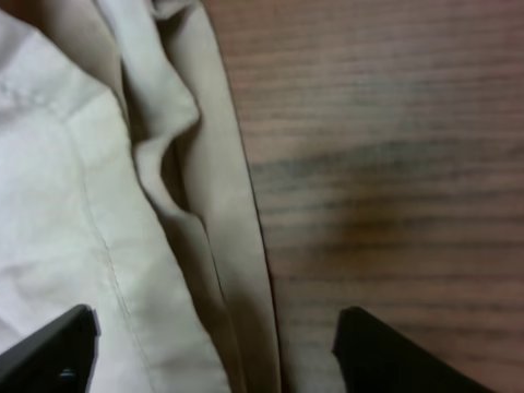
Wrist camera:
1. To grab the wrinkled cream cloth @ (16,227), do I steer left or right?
Left.
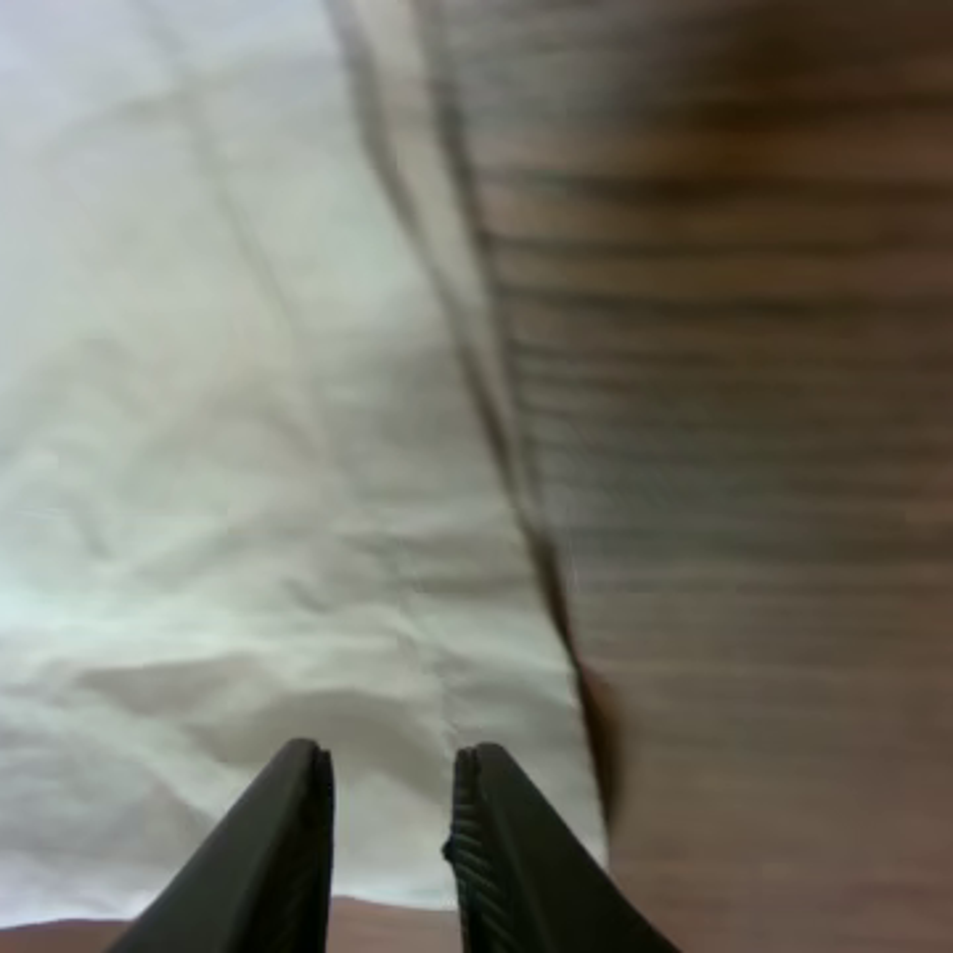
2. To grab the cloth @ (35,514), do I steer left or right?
Left.
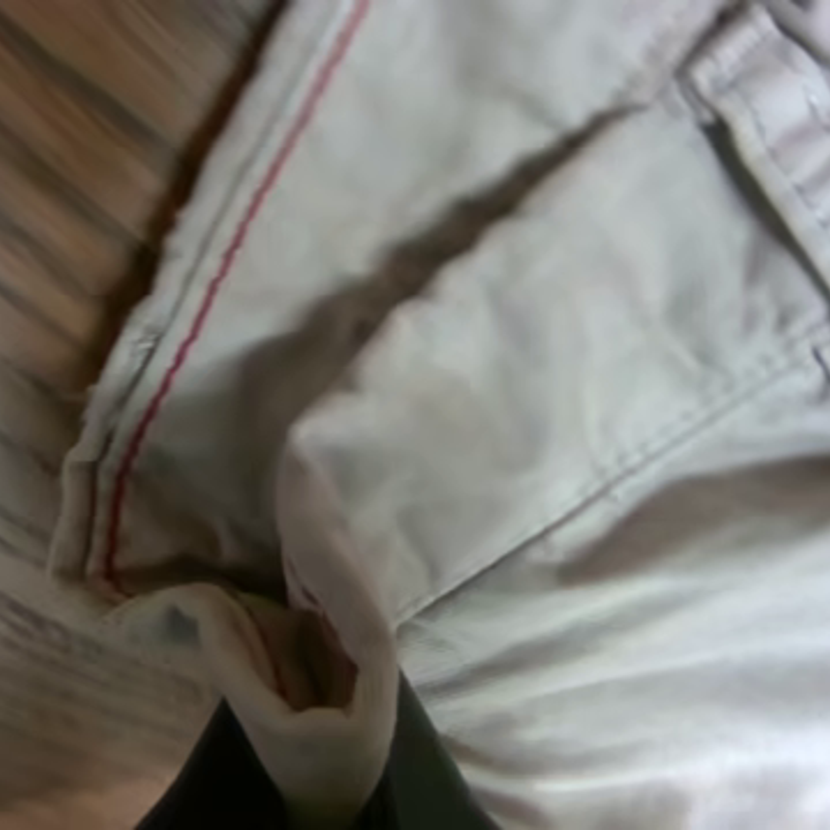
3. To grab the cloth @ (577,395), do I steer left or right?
Right.
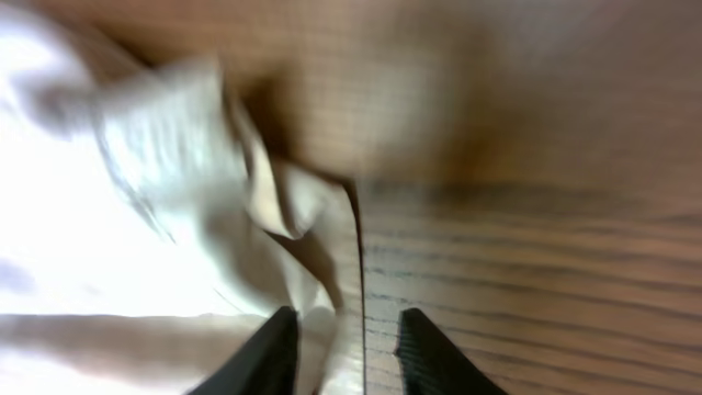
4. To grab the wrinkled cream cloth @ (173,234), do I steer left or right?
Left.
